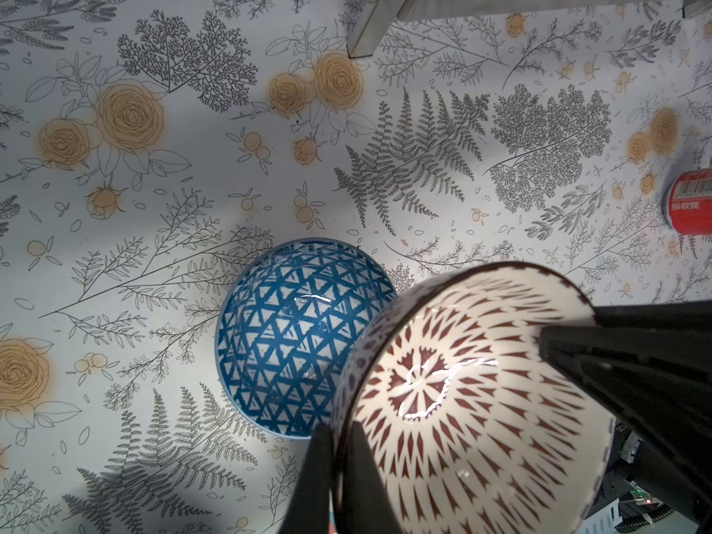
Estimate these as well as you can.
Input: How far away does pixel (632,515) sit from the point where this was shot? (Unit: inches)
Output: approx. 14.0 in
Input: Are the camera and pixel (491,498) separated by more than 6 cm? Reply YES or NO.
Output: YES
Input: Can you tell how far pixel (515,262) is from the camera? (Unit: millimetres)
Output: approx. 105 mm
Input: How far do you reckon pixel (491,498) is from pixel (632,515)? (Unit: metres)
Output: approx. 0.371 m
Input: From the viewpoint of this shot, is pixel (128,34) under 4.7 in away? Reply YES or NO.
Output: NO
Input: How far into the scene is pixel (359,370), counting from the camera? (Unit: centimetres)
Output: approx. 8.2 cm
